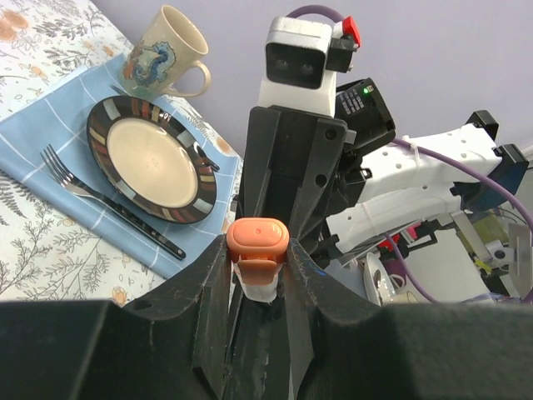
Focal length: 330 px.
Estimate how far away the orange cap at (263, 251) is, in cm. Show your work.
Physical size ~ 2.0 cm
Edge pixels: (230, 251), (285, 251)
Size in the image = 285 - 230 = 55 px
Distance from the camera = focal length * physical size / size in the image = 330 * 2.0 / 55 = 12.0 cm
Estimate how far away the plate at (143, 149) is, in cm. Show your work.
Physical size ~ 21.8 cm
Edge pixels: (97, 104), (207, 214)
Size in the image = sqrt((207 - 97)**2 + (214 - 104)**2) = 156 px
Distance from the camera = focal length * physical size / size in the image = 330 * 21.8 / 156 = 46.1 cm
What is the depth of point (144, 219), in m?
0.43
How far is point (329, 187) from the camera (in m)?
0.24
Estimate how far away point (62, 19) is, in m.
0.52
